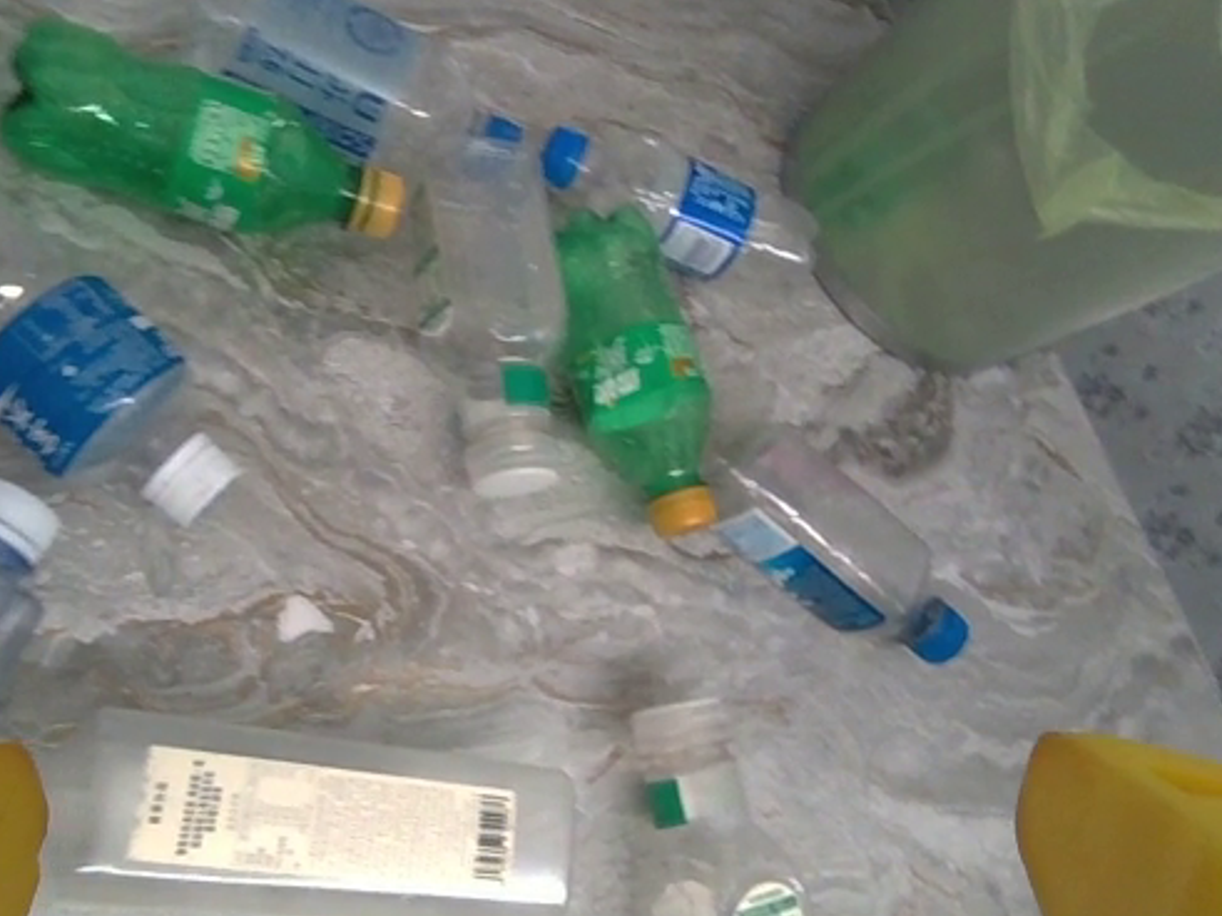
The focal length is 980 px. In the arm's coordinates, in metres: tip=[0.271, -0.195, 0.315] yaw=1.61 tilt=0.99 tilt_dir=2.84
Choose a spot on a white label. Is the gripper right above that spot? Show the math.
White label: at (227, 812)
Spot straight below the gripper: (162, 869)
Error right in the image ≈ 0.017 m
Error up in the image ≈ 0.016 m
Image right, in the arm's axes = (cos(yaw), sin(yaw)) = (cos(1.61), sin(1.61)) = (-0.039, 0.999)
Image up, in the arm's axes = (-sin(yaw), cos(yaw)) = (-0.999, -0.039)
Move = error right · image right + error up · image up = 0.017 · (-0.039, 0.999) + 0.016 · (-0.999, -0.039) = (-0.017, 0.016) m
Goal = tip + move = (0.271, -0.195) + (-0.017, 0.016) = (0.254, -0.179) m
Length of the move = √((-0.017)² + 0.016²) = 0.023 m
Lined up (within 0.02 m)? 0.023 ≥ 0.02, so no
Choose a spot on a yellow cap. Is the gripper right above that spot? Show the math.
Yellow cap: at (685, 511)
Spot straight below the gripper: (162, 869)
Error right in the image ≈ 0.208 m
Error up in the image ≈ 0.155 m
Image right, in the arm's axes = (cos(yaw), sin(yaw)) = (cos(1.61), sin(1.61)) = (-0.039, 0.999)
Image up, in the arm's axes = (-sin(yaw), cos(yaw)) = (-0.999, -0.039)
Move = error right · image right + error up · image up = 0.208 · (-0.039, 0.999) + 0.155 · (-0.999, -0.039) = (-0.163, 0.202) m
Goal = tip + move = (0.271, -0.195) + (-0.163, 0.202) = (0.108, 0.007) m
Length of the move = √((-0.163)² + 0.202²) = 0.260 m
Lined up (within 0.02 m)? 0.260 ≥ 0.02, so no
